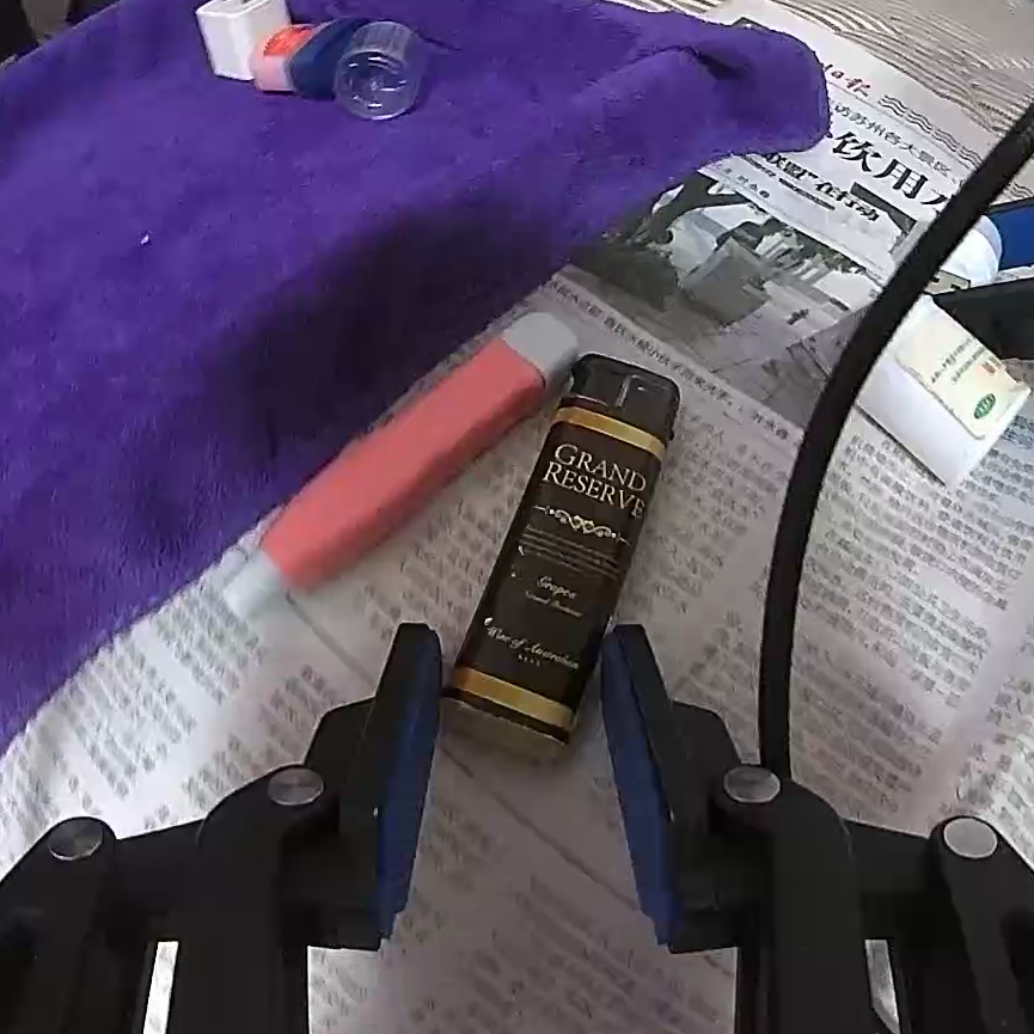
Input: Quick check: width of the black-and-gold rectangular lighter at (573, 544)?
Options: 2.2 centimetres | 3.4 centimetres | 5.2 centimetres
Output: 2.2 centimetres
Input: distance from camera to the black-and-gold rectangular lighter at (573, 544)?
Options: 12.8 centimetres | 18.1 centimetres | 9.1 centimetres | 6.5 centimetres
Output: 12.8 centimetres
